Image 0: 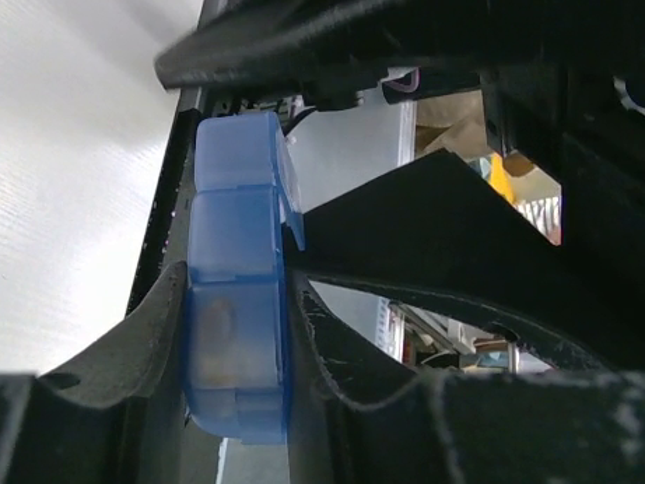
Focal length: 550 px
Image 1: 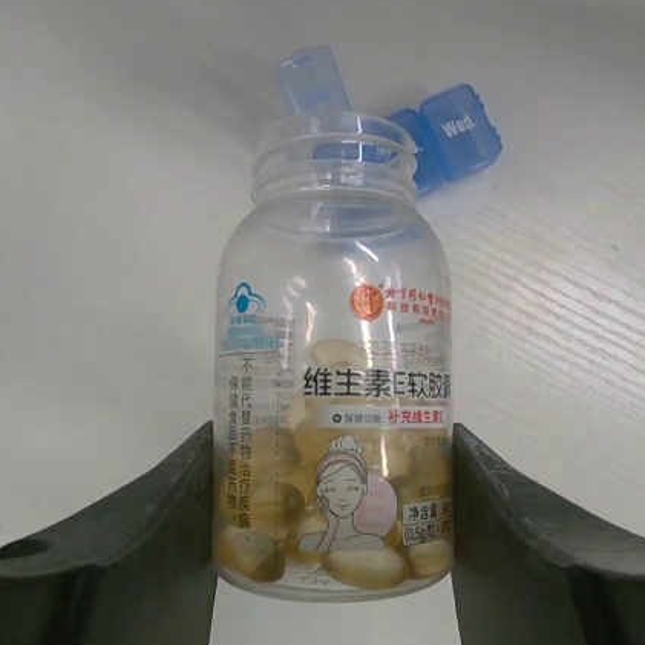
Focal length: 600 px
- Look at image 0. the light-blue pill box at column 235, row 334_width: 23 millimetres.
